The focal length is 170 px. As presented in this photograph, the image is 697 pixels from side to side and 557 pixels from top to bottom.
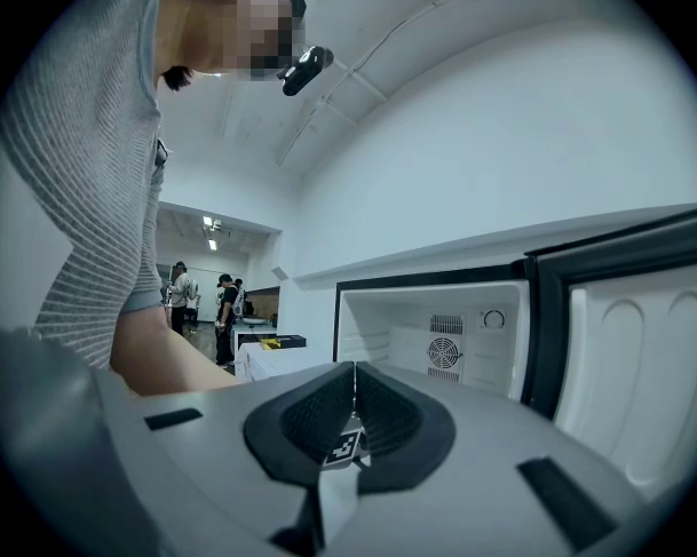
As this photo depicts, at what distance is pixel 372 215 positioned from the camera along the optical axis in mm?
1217

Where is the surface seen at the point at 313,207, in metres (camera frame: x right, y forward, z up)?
(-0.453, 2.079, 0.901)

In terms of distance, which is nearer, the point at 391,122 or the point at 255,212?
the point at 391,122

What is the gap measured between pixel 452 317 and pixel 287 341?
1483mm

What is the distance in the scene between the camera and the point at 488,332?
321mm

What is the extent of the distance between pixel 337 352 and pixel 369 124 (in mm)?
2089

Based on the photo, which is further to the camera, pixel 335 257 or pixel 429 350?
pixel 335 257

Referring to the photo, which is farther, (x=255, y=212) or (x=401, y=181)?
(x=255, y=212)

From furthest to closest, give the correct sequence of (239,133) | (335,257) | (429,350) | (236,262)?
(236,262)
(239,133)
(335,257)
(429,350)

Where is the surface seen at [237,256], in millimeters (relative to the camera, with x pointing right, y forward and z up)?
(-3493, 4893, 677)

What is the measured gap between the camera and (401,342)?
510 mm

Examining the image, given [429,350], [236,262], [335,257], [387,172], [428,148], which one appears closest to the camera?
[429,350]

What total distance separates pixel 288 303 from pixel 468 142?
236.3 cm

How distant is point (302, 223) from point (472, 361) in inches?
91.15

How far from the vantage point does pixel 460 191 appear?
71.7cm

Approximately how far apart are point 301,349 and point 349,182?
1.65m

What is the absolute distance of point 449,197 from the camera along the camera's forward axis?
2.514 feet

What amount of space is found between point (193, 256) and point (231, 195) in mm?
3816

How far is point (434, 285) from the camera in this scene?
0.823 ft

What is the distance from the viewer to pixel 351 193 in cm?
146.4

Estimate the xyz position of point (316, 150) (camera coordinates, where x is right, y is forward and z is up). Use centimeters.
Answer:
(-45.5, 205.6, 178.0)

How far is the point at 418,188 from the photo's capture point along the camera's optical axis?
3.032ft

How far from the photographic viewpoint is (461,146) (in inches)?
27.53
